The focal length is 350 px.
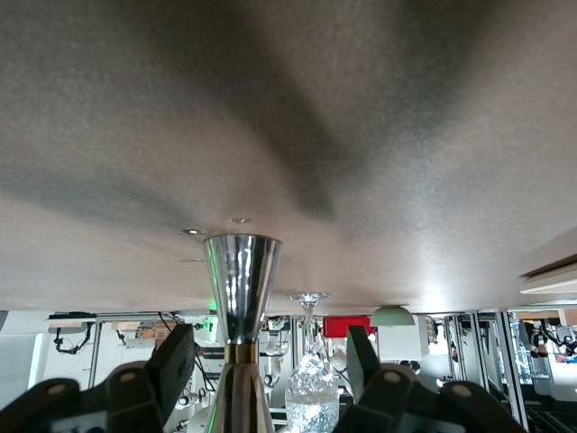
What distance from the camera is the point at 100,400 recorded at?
0.106 metres

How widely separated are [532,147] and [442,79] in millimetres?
40

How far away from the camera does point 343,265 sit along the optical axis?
258mm

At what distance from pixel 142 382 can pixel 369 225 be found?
0.335 feet

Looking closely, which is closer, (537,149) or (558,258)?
(537,149)

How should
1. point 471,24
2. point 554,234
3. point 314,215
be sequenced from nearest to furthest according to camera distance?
point 471,24, point 314,215, point 554,234

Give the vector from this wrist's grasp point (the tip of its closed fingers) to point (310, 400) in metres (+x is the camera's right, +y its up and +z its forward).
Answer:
(0.036, -0.182, 0.305)

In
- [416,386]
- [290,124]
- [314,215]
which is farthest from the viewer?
[314,215]

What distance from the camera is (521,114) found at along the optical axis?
6.9cm

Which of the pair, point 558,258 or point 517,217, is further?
point 558,258

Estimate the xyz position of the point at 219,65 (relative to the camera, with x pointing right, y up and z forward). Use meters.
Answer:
(-0.012, 0.025, 0.057)

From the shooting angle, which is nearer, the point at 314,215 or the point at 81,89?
the point at 81,89

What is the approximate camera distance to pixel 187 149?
82 mm

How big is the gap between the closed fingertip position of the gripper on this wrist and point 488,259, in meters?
0.172

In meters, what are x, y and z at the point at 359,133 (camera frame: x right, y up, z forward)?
(0.015, 0.019, 0.077)

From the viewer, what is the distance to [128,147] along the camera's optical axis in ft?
0.262

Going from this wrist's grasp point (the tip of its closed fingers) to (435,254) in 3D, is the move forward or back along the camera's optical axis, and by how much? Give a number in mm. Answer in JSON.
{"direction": "forward", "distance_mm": 56}

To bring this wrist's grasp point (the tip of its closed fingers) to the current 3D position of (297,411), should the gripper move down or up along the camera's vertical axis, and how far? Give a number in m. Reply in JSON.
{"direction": "down", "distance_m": 0.198}

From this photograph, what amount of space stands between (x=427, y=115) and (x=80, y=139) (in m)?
0.074

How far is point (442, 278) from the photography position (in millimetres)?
349

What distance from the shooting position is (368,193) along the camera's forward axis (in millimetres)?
112

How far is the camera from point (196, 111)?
0.068 m

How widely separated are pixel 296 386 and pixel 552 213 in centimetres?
42.8

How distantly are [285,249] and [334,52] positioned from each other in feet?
0.485

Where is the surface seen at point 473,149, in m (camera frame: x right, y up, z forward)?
(0.044, 0.017, 0.083)

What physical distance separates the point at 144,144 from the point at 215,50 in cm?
3.4

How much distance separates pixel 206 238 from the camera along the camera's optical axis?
168 mm
